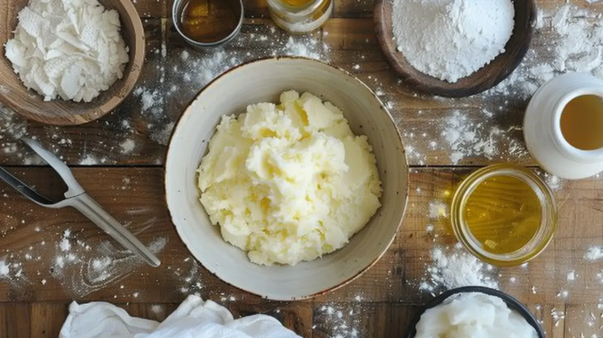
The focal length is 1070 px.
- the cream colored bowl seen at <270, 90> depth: 86.6 cm
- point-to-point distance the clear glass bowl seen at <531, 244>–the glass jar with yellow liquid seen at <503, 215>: 3.7 cm
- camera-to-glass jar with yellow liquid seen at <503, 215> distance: 90.9 cm
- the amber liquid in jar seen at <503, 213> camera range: 90.9 cm
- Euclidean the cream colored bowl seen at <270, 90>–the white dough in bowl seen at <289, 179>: 8.4 cm
